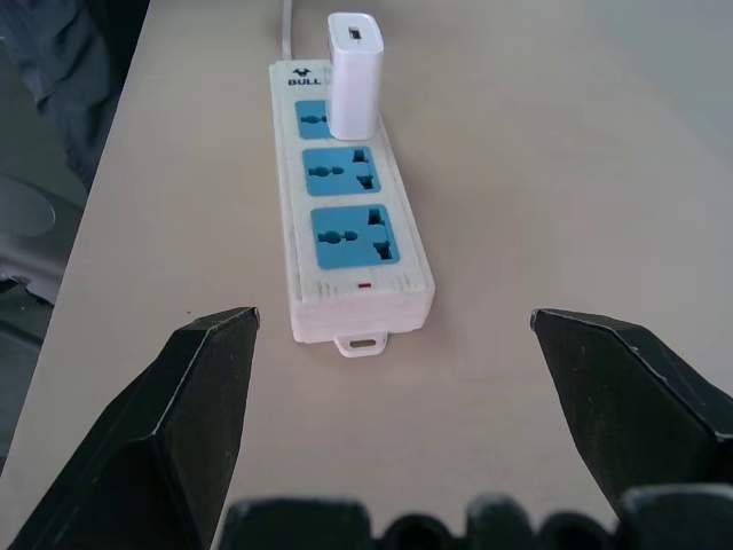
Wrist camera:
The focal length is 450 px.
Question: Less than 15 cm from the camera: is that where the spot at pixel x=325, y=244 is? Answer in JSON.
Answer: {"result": false}

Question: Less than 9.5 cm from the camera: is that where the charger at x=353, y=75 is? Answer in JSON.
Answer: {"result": false}

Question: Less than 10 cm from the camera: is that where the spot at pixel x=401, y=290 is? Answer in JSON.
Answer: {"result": false}

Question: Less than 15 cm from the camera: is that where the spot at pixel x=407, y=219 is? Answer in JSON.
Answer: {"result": false}

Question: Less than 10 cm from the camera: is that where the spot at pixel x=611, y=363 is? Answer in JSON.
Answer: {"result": true}

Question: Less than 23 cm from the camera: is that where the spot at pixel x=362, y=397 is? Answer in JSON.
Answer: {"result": true}

